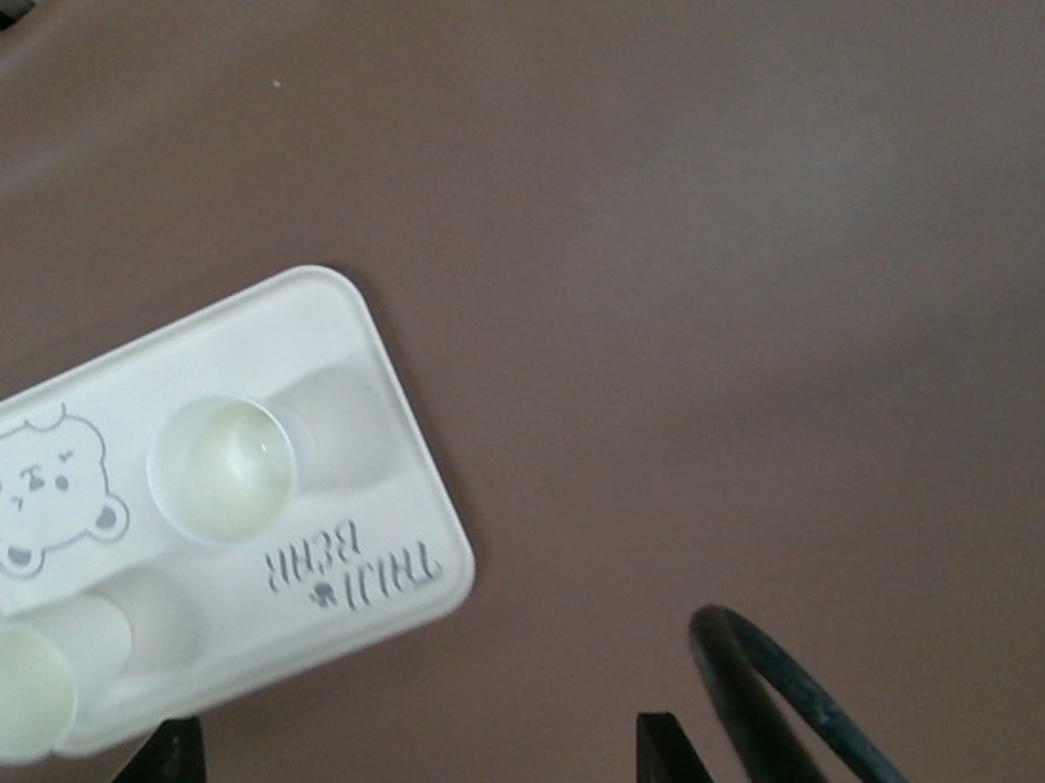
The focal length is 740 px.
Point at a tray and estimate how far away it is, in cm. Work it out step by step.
Pixel: (370, 361)
Edge pixels: (91, 363), (234, 697)
Span in pixels = sqrt((234 - 91)^2 + (697 - 363)^2) = 363 px
Physical span: about 22.2 cm
Distance = focal length * physical span / span in pixels = 740 * 22.2 / 363 = 45.3 cm
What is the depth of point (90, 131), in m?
0.42
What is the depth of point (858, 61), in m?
0.40
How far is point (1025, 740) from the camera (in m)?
0.44
